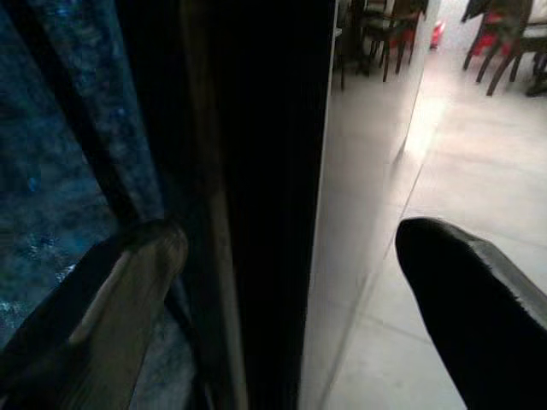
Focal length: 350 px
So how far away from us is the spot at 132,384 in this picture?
2.8 in
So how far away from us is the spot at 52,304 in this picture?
2.5 in
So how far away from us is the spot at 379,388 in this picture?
32.1 in
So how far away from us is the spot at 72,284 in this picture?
2.6 in
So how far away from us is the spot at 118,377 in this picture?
2.6 in
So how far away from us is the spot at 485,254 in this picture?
2.8 in
